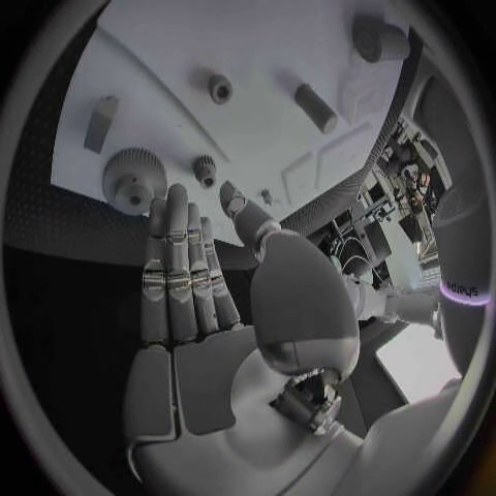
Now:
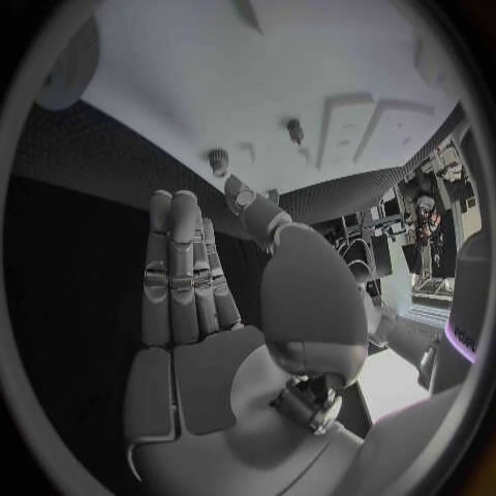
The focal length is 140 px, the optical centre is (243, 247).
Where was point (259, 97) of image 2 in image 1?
[241, 188]
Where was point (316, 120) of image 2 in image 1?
[279, 182]
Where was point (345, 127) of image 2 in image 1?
[300, 177]
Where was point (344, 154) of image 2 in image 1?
[307, 189]
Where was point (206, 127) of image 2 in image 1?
[211, 211]
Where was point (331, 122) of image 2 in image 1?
[288, 180]
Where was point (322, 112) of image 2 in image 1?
[281, 177]
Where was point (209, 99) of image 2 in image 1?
[212, 199]
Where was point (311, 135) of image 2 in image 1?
[278, 191]
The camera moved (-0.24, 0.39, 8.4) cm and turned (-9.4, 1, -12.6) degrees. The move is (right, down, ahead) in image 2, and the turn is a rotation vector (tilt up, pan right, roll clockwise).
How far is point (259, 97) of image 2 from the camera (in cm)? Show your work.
Match in image 1: (241, 188)
Lens distortion: too large to triangulate
Depth by eye: about 8.8 cm
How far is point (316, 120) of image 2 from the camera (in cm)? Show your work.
Match in image 1: (279, 182)
Lens distortion: too large to triangulate
Depth by eye: about 10.9 cm
